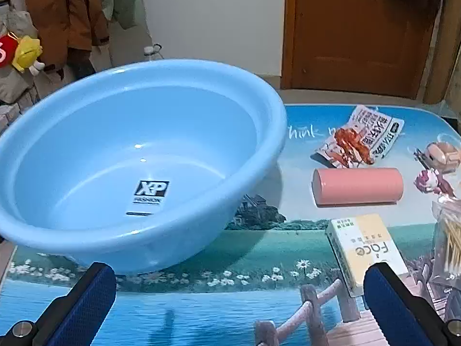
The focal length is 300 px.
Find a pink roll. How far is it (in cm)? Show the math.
Location: (359, 186)
Endpoints: (357, 168), (358, 206)
Size in the image = √((358 − 357)² + (206 − 168)²) = 38 px
Physical size ≈ 3.6 cm
Distance = focal length × physical size ÷ size in the image = 300 × 3.6 ÷ 38 = 28.4 cm
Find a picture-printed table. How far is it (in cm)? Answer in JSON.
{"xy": [192, 315], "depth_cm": 20.0}
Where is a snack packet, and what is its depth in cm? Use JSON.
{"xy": [361, 137], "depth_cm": 36.0}
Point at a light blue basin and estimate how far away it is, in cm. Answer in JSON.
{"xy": [139, 161], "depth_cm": 33.1}
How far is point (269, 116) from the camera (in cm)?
22.1
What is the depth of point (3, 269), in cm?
74.6
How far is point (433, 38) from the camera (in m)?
1.376
